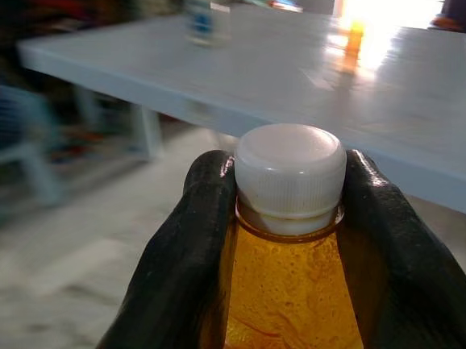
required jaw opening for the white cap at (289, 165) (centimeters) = 2.6
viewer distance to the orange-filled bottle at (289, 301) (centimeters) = 9.0
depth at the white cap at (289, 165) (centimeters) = 7.4
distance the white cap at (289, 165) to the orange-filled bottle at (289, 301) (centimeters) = 4.2
